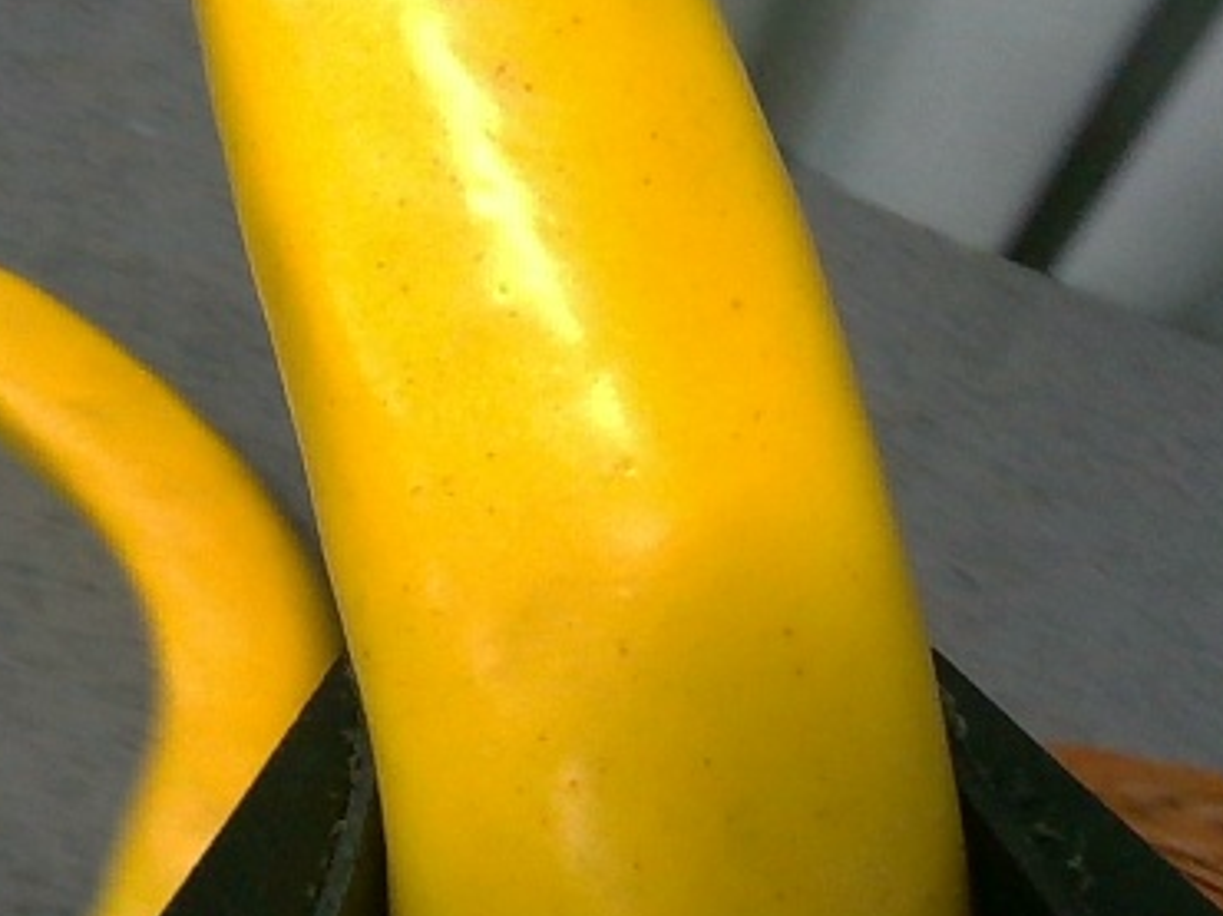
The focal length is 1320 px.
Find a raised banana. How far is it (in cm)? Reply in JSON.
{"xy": [547, 424], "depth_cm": 7.2}
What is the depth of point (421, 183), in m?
0.076
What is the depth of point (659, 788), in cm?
6.8
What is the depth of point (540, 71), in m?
0.077
